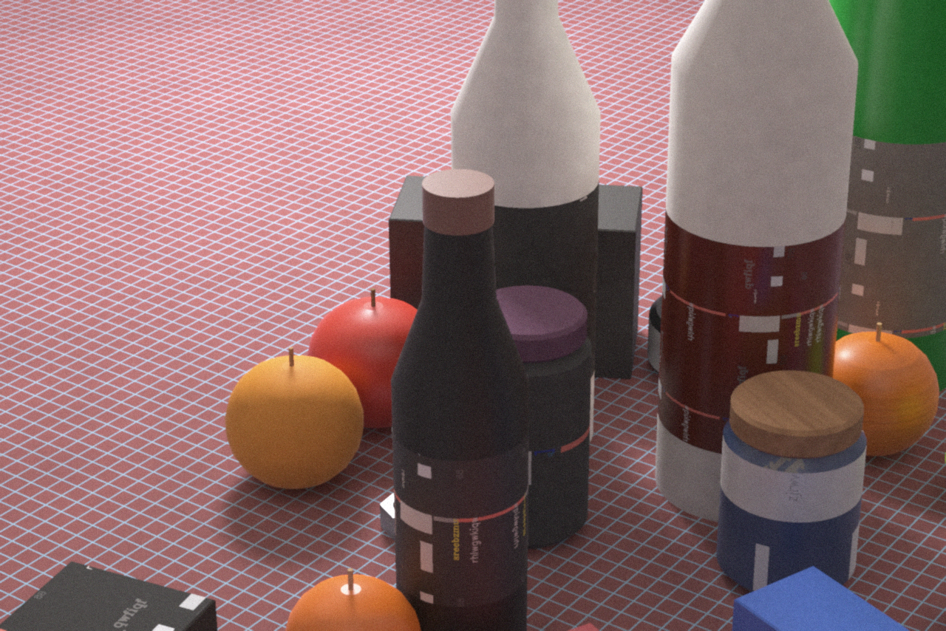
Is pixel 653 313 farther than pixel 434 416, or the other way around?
pixel 653 313

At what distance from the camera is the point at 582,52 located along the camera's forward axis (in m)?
1.70

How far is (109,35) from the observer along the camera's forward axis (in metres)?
1.74

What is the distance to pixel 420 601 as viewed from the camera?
939 mm

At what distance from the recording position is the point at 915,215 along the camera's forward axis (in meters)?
1.13

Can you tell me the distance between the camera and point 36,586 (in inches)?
40.17

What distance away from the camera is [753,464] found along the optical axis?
3.201 ft

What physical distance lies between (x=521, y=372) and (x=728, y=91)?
0.560ft

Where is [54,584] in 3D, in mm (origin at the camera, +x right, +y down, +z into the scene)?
(-192, 123, 967)

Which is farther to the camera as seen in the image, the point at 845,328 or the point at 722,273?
the point at 845,328

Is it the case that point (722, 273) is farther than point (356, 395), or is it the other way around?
point (356, 395)

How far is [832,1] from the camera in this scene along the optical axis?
1112mm

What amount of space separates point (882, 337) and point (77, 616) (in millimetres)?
445

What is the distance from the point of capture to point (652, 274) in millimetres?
1328

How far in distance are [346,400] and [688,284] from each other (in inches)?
7.36

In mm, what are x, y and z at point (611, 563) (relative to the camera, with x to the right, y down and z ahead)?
(68, 122, 1036)

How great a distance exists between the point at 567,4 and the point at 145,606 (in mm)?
970
